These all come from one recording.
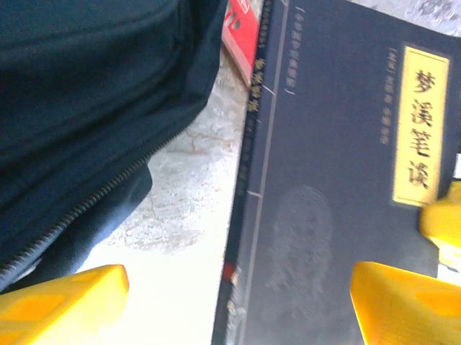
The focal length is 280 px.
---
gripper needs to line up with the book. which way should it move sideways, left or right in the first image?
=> right
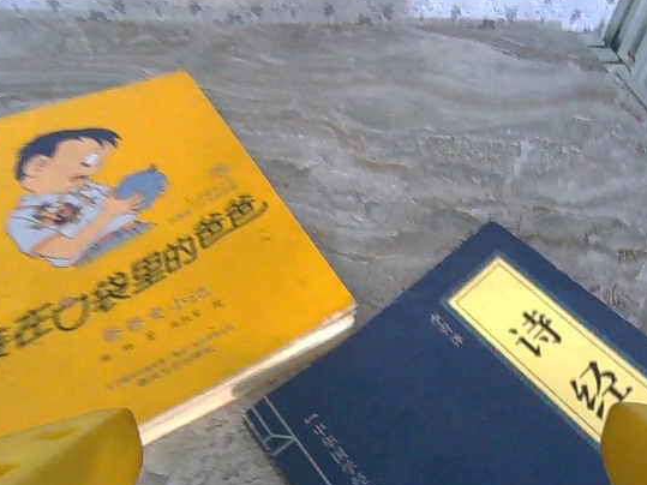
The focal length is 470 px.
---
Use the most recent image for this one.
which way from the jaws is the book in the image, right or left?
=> left
